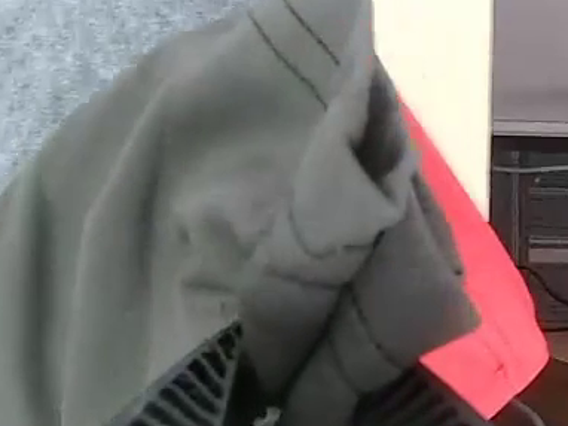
pixel (48, 388) observed depth (millimetres)	226
depth order pixel (246, 334) vs pixel (28, 36) - farther	pixel (28, 36)
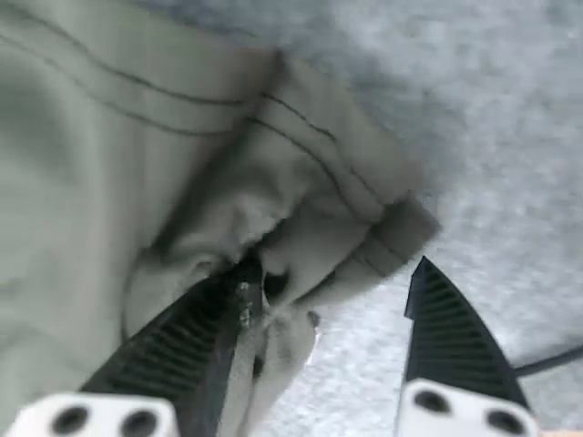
pixel (387, 127) observed depth (millimetres)	105
depth order pixel (381, 273) vs pixel (172, 340) - farther	pixel (381, 273)
